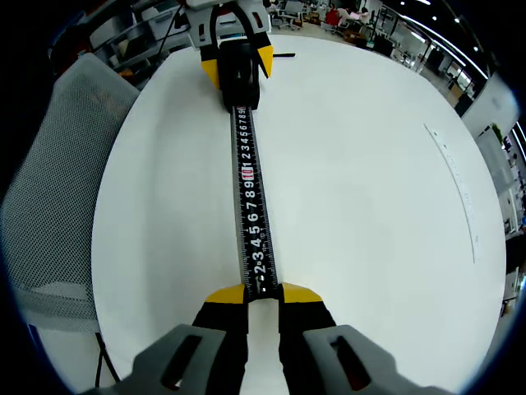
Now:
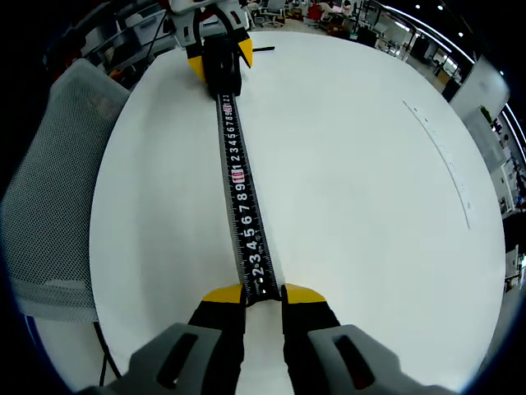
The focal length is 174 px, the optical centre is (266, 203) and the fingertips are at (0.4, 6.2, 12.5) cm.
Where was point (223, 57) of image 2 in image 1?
[242, 66]
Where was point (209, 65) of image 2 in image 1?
[225, 73]
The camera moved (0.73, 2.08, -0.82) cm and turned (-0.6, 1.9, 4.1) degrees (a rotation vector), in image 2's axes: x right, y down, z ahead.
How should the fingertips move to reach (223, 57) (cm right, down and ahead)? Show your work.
Same point in image 1: (242, 66)
Lens distortion: too large to triangulate
Depth by eye ≈ 15.0 cm
Right of the camera ≈ -5.1 cm
Down from the camera ≈ -17.7 cm
Offset = (right, down, depth) - fingertips = (-5.1, -17.7, 15.0) - (0.4, 6.2, 12.5) = (-5.5, -23.9, 2.5) cm
Between the fingers? no
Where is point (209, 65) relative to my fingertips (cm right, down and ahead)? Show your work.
Same point in image 1: (225, 73)
Lens distortion: too large to triangulate
Depth by eye ≈ 16.0 cm
Right of the camera ≈ -7.1 cm
Down from the camera ≈ -17.5 cm
Offset = (right, down, depth) - fingertips = (-7.1, -17.5, 16.0) - (0.4, 6.2, 12.5) = (-7.5, -23.7, 3.5) cm
Between the fingers? no
